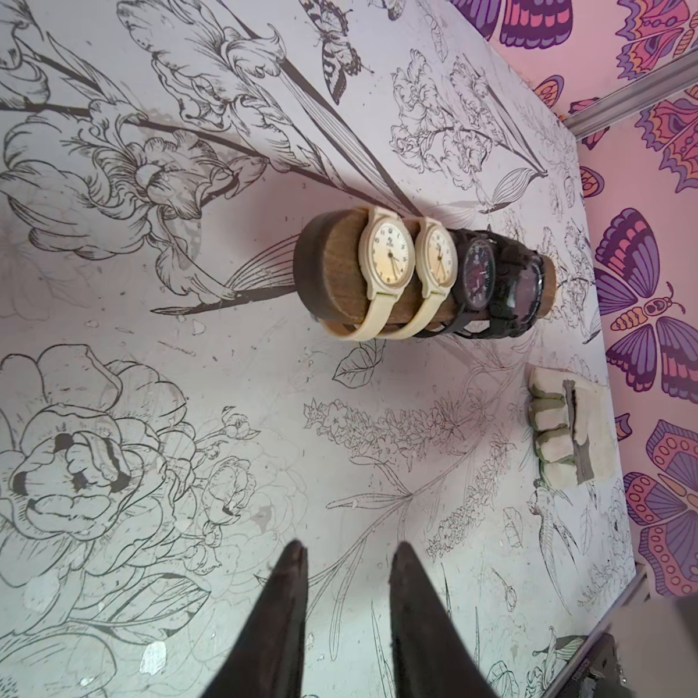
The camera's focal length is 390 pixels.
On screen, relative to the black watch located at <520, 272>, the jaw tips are lower.
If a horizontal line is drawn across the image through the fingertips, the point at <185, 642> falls below it.
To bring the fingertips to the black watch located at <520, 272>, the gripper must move 0.105 metres to the right, 0.014 metres up and 0.175 metres forward.
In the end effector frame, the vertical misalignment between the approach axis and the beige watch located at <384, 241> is 0.046 metres up.
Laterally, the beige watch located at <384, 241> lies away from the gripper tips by 0.014 metres to the right.
